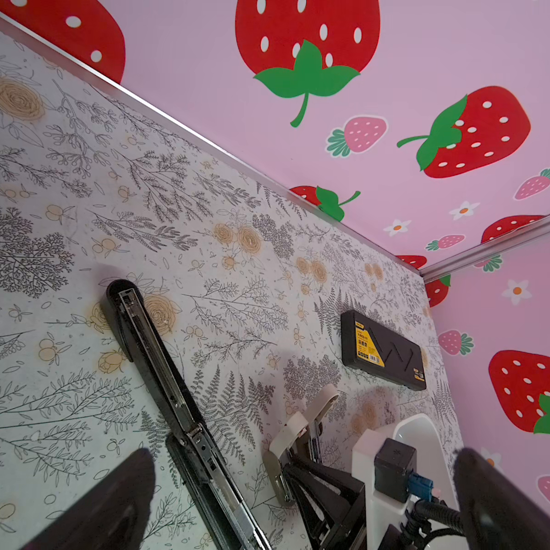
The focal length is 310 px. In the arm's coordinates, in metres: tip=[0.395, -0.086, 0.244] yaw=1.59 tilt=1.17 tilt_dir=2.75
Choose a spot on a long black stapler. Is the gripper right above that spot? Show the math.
Long black stapler: at (220, 503)
Going straight down, the gripper lands at: (95, 480)
Error right in the picture ~ 0.099 m
Error up in the picture ~ -0.017 m
Picture right, in the arm's axes = (cos(yaw), sin(yaw)) = (cos(1.59), sin(1.59)) = (-0.019, 1.000)
Picture up, in the arm's axes = (-sin(yaw), cos(yaw)) = (-1.000, -0.019)
Move = error right * picture right + error up * picture up = 0.099 * (-0.019, 1.000) + (-0.017) * (-1.000, -0.019) = (0.015, 0.099) m
Target = tip + move = (0.395, -0.086) + (0.015, 0.099) = (0.410, 0.013) m
Distance to move = sqrt(0.015**2 + 0.099**2) = 0.100 m
Lined up (within 0.02 m)? 0.100 >= 0.02, so no
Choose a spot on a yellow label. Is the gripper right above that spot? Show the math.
Yellow label: at (366, 350)
Going straight down, the gripper lands at: (95, 480)
Error right in the picture ~ 0.343 m
Error up in the picture ~ 0.176 m
Picture right, in the arm's axes = (cos(yaw), sin(yaw)) = (cos(1.59), sin(1.59)) = (-0.019, 1.000)
Picture up, in the arm's axes = (-sin(yaw), cos(yaw)) = (-1.000, -0.019)
Move = error right * picture right + error up * picture up = 0.343 * (-0.019, 1.000) + 0.176 * (-1.000, -0.019) = (-0.183, 0.340) m
Target = tip + move = (0.395, -0.086) + (-0.183, 0.340) = (0.212, 0.254) m
Distance to move = sqrt((-0.183)**2 + 0.340**2) = 0.386 m
Lined up (within 0.02 m)? 0.386 >= 0.02, so no
